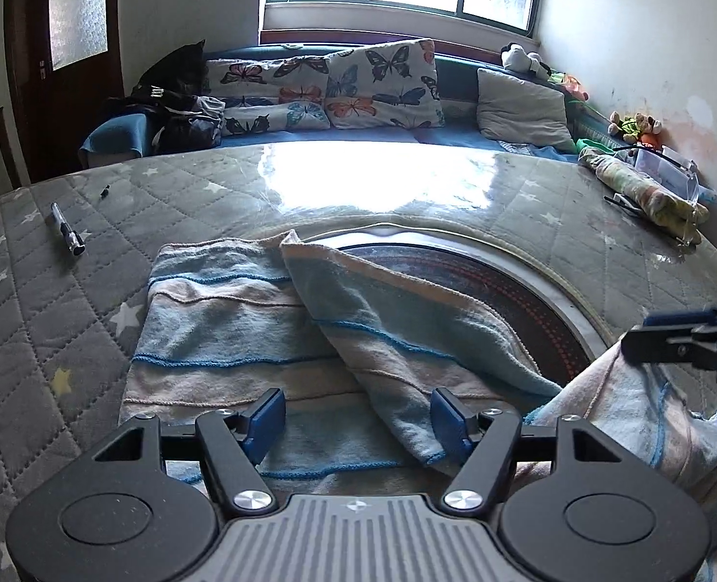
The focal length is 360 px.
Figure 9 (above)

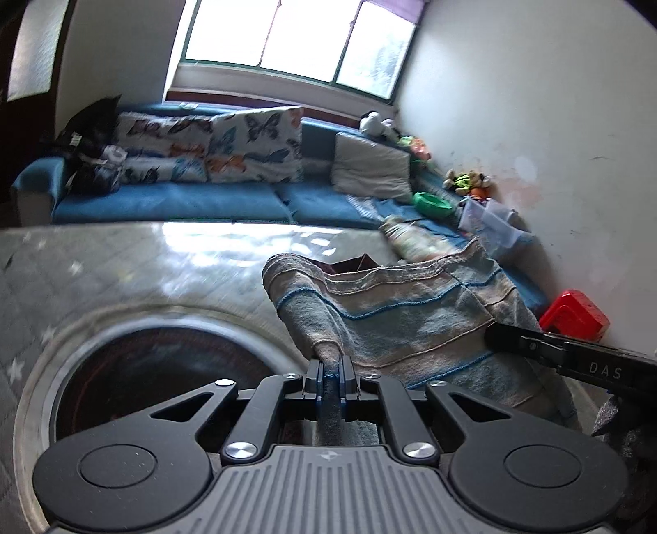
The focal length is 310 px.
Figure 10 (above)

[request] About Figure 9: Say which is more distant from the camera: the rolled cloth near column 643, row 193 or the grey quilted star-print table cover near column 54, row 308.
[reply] The rolled cloth is the farther one.
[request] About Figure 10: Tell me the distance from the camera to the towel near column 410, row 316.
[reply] Around 20.7 cm.
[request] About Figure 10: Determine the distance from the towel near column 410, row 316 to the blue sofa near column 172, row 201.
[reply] Straight line: 127.0 cm.
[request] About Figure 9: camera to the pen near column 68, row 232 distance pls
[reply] Roughly 24.8 cm from the viewpoint.
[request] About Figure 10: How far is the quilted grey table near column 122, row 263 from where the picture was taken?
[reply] Its depth is about 34.2 cm.
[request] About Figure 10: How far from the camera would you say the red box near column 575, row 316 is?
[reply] Somewhere near 105.9 cm.
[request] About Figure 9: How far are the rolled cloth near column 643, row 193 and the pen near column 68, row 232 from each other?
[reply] 67.4 cm
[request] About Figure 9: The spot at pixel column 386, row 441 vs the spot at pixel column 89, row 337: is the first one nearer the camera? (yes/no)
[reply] Yes.
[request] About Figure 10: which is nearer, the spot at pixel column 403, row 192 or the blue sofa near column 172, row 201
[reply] The blue sofa near column 172, row 201 is nearer the lens.
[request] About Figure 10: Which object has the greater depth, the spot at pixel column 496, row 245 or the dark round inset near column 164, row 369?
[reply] Probably the spot at pixel column 496, row 245.
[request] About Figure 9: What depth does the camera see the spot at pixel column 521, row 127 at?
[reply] Looks like 161.0 cm.
